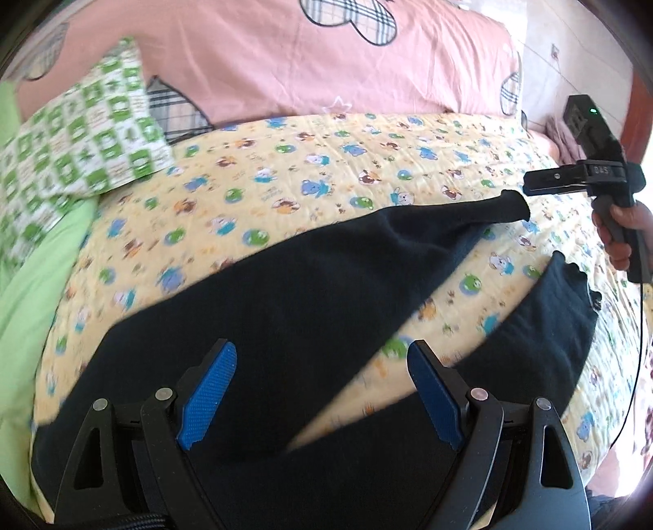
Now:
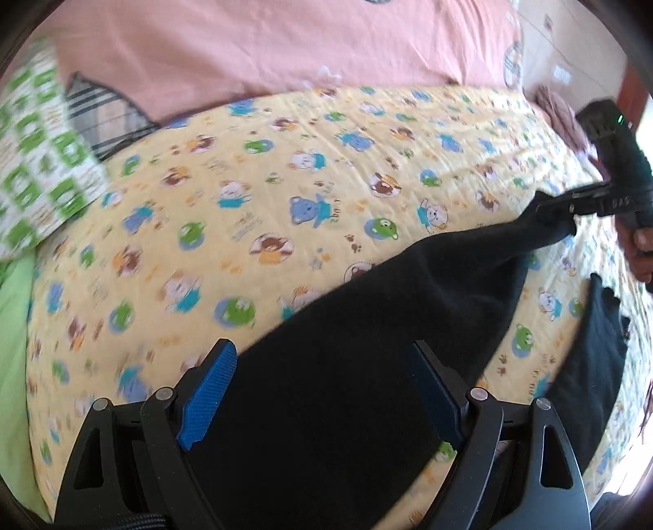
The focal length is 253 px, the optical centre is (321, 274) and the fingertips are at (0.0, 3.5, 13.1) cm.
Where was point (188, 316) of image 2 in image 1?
[224, 237]
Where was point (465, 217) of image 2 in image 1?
[429, 201]
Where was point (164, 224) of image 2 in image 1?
[215, 188]
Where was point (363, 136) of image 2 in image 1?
[360, 147]
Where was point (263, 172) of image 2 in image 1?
[287, 164]
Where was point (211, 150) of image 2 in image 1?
[252, 148]
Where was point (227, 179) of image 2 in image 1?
[261, 166]
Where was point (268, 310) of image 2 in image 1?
[277, 238]
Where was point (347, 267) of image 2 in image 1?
[333, 220]
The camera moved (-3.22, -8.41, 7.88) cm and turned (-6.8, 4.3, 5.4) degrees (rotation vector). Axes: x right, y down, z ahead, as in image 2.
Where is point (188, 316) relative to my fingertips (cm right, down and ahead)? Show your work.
Same point in image 1: (224, 237)
Lens distortion: too large to triangulate
Depth ≈ 15.2 cm
Right of the camera ≈ -8.9 cm
Down from the camera ≈ 2.9 cm
From the fingertips = (right, down, depth) − fingertips = (-8.9, 2.9, 15.2) − (0.0, 3.5, 13.1) = (-8.9, -0.6, 2.1) cm
Between the fingers? no
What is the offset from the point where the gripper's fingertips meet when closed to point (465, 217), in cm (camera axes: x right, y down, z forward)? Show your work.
Same point in image 1: (429, 201)
Lens distortion: too large to triangulate
Depth ≈ 20.5 cm
Right of the camera ≈ 13.5 cm
Down from the camera ≈ -5.4 cm
From the fingertips = (right, down, depth) − fingertips = (13.5, -5.4, 20.5) − (0.0, 3.5, 13.1) = (13.5, -8.9, 7.4) cm
Between the fingers? no
